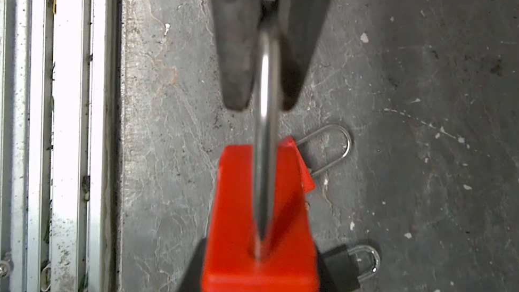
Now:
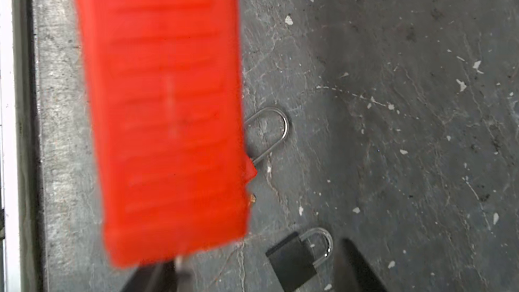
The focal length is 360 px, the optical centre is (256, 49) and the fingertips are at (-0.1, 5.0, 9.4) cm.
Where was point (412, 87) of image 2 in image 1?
[488, 123]
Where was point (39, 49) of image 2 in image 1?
[126, 39]
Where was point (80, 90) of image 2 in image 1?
[159, 83]
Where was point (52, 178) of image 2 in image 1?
[131, 158]
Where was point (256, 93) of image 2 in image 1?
[322, 107]
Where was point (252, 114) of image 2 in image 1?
[316, 128]
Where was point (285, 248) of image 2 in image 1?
[332, 259]
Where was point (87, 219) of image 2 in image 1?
[157, 198]
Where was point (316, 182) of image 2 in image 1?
[371, 202]
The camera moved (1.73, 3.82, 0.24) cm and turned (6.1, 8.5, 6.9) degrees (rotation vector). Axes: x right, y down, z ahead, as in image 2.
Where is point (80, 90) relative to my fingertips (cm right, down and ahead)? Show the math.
Same point in image 1: (159, 83)
Lens distortion: small
Corrected for the turn = (159, 83) rotated by (-6.1, -8.5, -6.9) degrees = (104, 141)
Shift in y = 141 − 90 = 51 px
Pixels from centre = 141 − 49 = 92 px
Depth = (focal length × move down − pixels from centre × move ahead) ÷ shift = (360 × 3.82 − 92 × 0.24) ÷ 51 = (1375.2 − 22.08) ÷ 51 = 1353.12 ÷ 51 = 26.5 cm
Right of the camera ≈ -12.9 cm
Down from the camera ≈ 2.8 cm
From the fingertips = (right, down, depth) − fingertips = (-12.9, 2.8, 26.5) − (-0.1, 5.0, 9.4) = (-12.8, -2.2, 17.1) cm
Between the fingers? no
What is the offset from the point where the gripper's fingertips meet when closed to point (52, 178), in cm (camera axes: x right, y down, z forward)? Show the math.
Same point in image 1: (131, 158)
Lens distortion: small
Corrected for the turn = (131, 158) rotated by (-6.1, -8.5, -6.9) degrees = (79, 230)
Shift in y = 230 − 178 = 52 px
Pixels from centre = 230 − 49 = 181 px
Depth = (focal length × move down − pixels from centre × move ahead) ÷ shift = (360 × 3.82 − 181 × 0.24) ÷ 52 = (1375.2 − 43.44) ÷ 52 = 1331.76 ÷ 52 = 25.6 cm
Right of the camera ≈ -14.4 cm
Down from the camera ≈ 8.5 cm
From the fingertips = (right, down, depth) − fingertips = (-14.4, 8.5, 25.6) − (-0.1, 5.0, 9.4) = (-14.3, 3.5, 16.2) cm
Between the fingers? no
